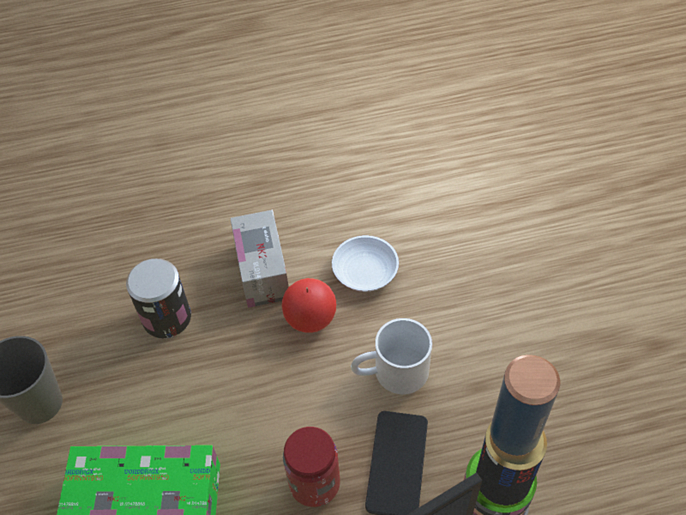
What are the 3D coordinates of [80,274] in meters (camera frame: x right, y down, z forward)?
(-0.414, 0.026, 1.340)

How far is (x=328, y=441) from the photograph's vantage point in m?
1.045

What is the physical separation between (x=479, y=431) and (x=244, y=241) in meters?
0.440

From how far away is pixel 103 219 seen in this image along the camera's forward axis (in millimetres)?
1402

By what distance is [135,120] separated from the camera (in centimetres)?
153.0

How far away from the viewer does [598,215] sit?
1374mm

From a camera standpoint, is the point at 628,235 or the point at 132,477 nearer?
the point at 132,477

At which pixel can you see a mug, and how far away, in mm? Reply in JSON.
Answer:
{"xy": [399, 350], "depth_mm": 1239}

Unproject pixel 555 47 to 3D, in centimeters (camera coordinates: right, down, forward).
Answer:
(40.0, -39.5, 160.4)

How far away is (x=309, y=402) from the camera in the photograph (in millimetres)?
1201

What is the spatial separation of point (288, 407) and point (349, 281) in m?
0.223

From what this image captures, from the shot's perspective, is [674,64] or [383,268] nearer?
[383,268]

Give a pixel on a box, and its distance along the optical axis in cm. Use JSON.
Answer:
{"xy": [260, 258], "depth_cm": 125.8}

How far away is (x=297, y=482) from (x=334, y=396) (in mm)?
182

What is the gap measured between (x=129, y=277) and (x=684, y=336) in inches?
31.76

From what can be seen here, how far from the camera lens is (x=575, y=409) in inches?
46.52

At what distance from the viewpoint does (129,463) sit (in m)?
1.087

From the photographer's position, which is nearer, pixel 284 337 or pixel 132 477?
pixel 132 477

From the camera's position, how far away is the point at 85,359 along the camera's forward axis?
1.252 m
